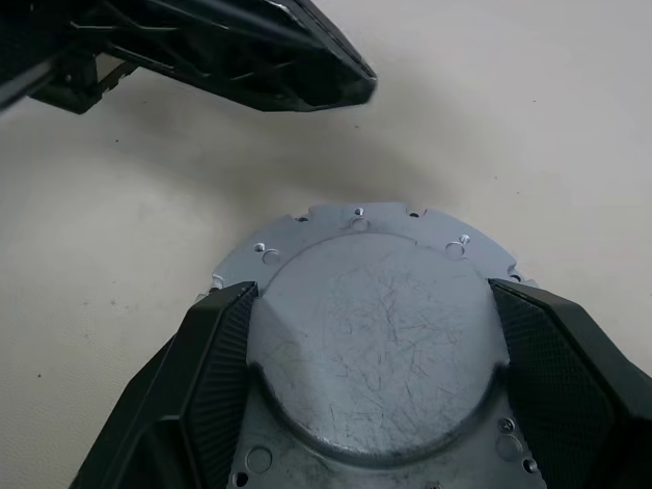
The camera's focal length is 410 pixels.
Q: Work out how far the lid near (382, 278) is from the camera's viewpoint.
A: approximately 99 mm
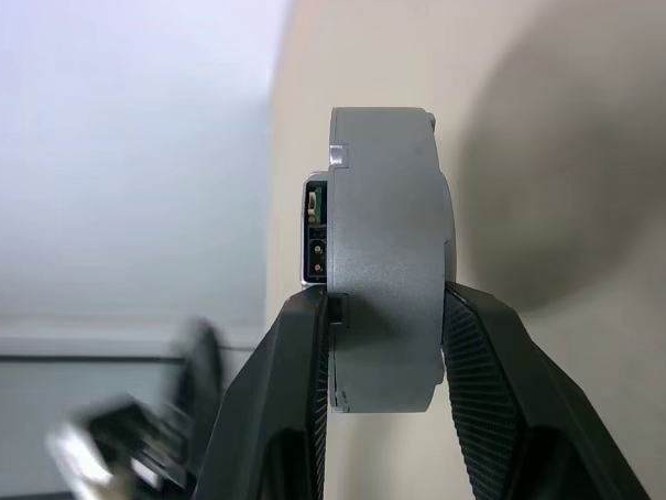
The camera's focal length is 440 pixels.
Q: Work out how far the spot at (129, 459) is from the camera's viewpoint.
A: approximately 224 mm
